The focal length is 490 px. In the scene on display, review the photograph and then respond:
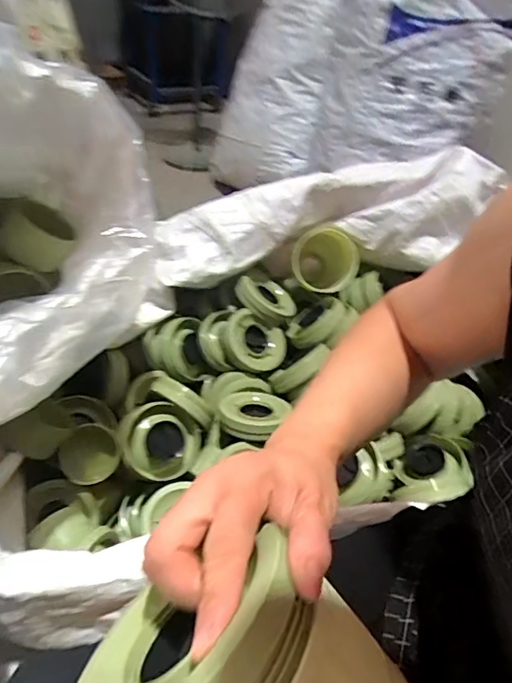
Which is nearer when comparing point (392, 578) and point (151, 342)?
point (392, 578)

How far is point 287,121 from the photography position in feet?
7.292

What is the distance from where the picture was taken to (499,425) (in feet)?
0.912

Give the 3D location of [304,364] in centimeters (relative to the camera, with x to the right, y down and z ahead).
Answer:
(9.2, 4.3, 92.2)

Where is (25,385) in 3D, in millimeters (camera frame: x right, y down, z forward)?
(-273, 52, 578)

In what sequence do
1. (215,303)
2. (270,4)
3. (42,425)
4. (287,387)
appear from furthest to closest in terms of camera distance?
(270,4), (215,303), (287,387), (42,425)

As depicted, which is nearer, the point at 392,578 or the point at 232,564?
the point at 232,564

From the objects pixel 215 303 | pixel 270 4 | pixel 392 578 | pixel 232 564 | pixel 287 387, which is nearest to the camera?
pixel 232 564

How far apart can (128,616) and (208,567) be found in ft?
0.317

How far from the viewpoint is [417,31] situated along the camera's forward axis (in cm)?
151.8

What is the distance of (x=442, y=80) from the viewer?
59.72 inches

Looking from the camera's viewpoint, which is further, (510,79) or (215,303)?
(510,79)

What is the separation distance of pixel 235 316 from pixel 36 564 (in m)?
0.598

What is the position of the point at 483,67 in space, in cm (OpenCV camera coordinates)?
(71.8, -86.5, 154.1)

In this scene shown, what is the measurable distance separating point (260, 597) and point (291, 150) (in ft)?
7.731

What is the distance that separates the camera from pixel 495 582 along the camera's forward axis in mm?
281

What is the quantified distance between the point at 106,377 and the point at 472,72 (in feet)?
4.724

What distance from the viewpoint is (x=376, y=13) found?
1.507m

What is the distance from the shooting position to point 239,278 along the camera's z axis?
106.1 cm

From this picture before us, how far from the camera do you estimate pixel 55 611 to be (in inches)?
20.27

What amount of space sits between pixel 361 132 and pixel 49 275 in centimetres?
139.9

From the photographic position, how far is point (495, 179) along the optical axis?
111.0 centimetres

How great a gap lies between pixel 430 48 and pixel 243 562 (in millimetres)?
1720
